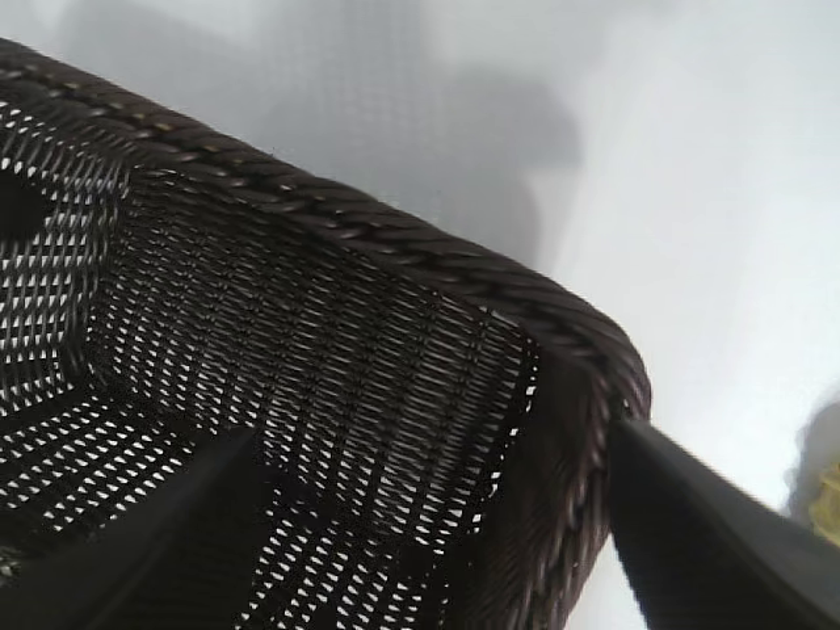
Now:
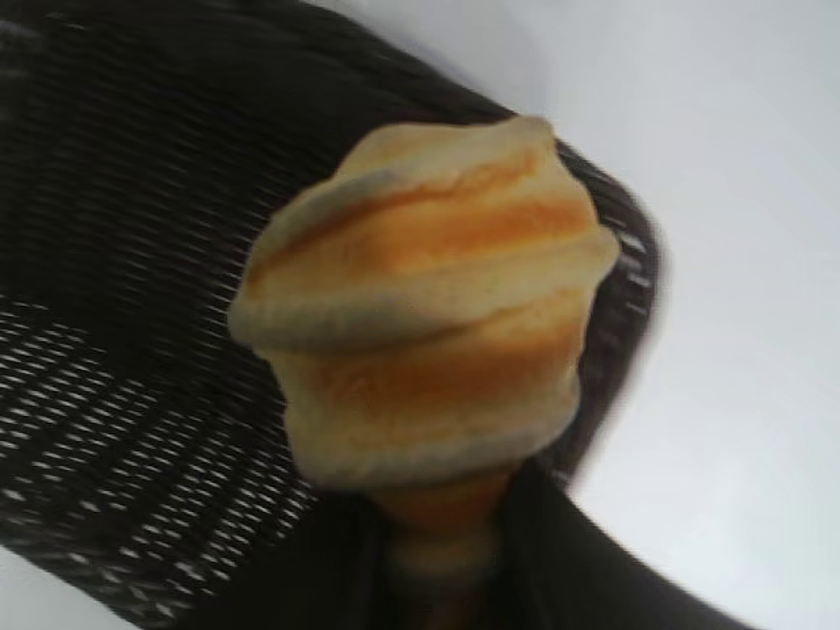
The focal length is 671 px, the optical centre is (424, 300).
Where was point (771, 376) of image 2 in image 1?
[700, 341]
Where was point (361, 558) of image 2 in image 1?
on the gripper
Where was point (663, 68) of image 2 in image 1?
[561, 70]
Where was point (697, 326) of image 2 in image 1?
[623, 303]
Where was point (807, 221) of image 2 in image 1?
[719, 187]
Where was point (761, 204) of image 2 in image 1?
[671, 179]
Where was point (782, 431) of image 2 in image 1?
[718, 391]
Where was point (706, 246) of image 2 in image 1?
[622, 228]
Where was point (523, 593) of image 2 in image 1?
on the gripper
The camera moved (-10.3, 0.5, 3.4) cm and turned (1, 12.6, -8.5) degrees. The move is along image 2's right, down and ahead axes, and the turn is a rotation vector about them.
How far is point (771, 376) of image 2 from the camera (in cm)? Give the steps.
Same point in image 1: (700, 341)
Lens distortion: small
Without the rotation = (700, 341) rotated by (-1, -12.6, 8.5) degrees = (531, 377)
Shift in x = 531 − 771 = -240 px
Pixels from centre = 531 − 424 = 107 px
Depth = (focal length × move right − pixels from centre × move ahead) / shift = (671 × (-10.3) − 107 × 3.4) / (-240) = (-6911.3 − 363.8) / (-240) = -7275.1 / (-240) = 30.3 cm
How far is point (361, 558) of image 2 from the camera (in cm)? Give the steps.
Same point in image 1: it moves with the camera, so can't triangulate
Depth ≈ 7.7 cm
